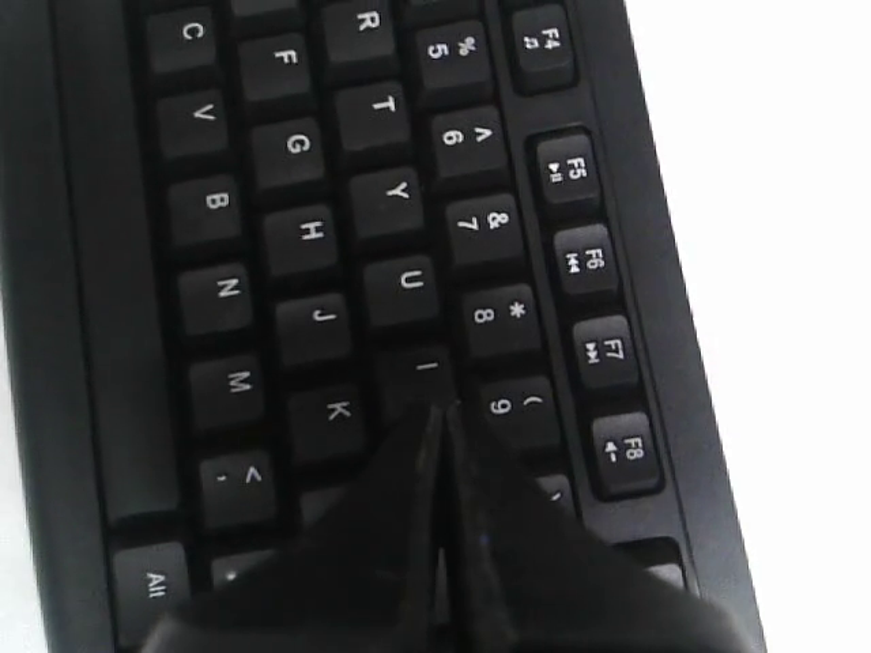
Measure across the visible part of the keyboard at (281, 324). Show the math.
Physical size ~ 13.1 cm
Edges: (45, 325), (690, 324)
Apparent size = sqrt((690 - 45)**2 + (325 - 324)**2) = 645 px
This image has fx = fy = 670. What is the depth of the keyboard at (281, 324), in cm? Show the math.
Depth = focal length * physical size / apparent size = 670 * 13.1 / 645 = 13.6 cm
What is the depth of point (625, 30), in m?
0.142
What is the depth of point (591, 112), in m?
0.141
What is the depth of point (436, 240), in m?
0.138
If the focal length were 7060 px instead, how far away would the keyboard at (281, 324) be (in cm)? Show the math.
Depth = focal length * physical size / apparent size = 7060 * 13.1 / 645 = 143.4 cm
